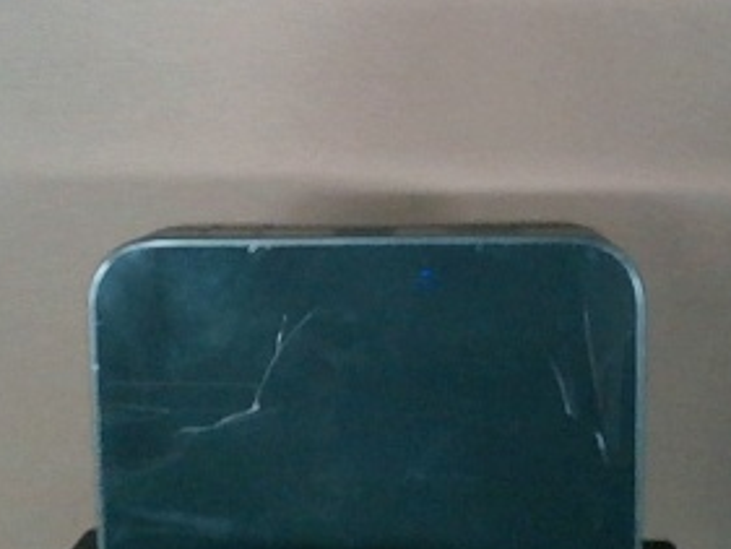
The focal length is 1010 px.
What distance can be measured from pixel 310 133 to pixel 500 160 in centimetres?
3.7

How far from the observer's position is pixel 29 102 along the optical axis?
199 mm

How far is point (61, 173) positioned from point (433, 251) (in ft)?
0.317

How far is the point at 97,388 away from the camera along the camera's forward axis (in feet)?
0.476

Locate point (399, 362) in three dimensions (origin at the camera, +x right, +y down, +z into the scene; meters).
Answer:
(0.005, 0.012, 0.139)

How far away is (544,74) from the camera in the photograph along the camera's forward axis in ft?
0.606

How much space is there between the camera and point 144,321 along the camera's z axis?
0.468ft

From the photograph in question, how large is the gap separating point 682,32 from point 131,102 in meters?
0.105

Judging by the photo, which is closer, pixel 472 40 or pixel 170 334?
pixel 170 334

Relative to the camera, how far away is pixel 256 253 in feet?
0.457

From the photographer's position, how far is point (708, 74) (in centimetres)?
18.1

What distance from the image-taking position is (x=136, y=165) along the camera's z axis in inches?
7.89

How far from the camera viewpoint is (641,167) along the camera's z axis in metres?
0.188

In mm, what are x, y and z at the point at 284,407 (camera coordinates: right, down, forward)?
(-11, 18, 142)

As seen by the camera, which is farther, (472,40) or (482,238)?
(472,40)

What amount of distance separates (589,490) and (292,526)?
0.041 metres

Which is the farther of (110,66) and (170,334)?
(110,66)

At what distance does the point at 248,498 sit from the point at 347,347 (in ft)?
0.083

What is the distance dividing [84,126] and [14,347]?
0.051 m

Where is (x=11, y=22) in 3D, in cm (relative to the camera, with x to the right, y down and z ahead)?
(-6.7, -4.8, 19.4)

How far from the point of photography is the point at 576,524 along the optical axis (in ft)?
0.455
